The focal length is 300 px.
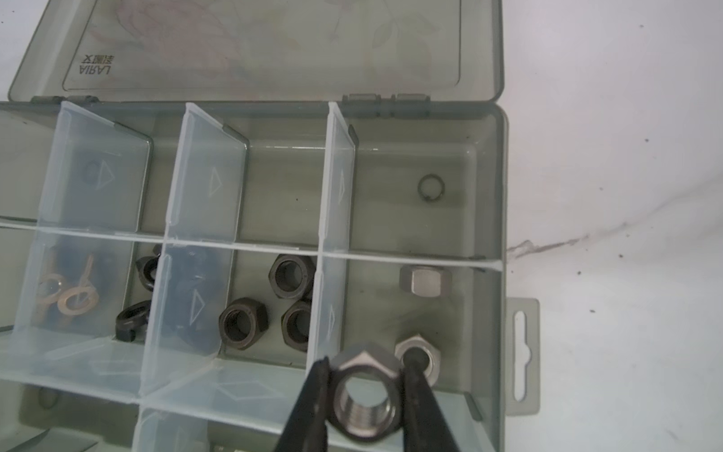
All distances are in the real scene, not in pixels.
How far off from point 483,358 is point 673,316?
0.104 meters

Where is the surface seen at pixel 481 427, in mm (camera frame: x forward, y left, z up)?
(132, -50, -79)

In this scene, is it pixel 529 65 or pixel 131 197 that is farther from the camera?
pixel 131 197

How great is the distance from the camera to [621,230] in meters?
0.159

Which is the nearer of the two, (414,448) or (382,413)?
(414,448)

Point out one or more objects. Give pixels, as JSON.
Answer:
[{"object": "organiser box", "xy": [500, 231]}, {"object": "silver nut", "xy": [365, 392]}]

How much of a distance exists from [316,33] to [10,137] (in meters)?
0.203

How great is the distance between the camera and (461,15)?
0.172 m

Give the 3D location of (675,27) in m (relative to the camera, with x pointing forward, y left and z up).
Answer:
(0.162, -0.176, 0.104)

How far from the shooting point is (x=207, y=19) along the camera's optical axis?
0.684 feet

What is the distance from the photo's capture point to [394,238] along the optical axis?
17.7 centimetres

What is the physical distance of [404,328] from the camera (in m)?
0.172

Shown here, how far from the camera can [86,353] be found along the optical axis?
0.558ft

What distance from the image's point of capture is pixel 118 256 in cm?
19.3

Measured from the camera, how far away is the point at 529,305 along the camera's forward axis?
12.6 centimetres

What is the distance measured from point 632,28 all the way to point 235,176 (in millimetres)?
246

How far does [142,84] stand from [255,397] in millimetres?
202
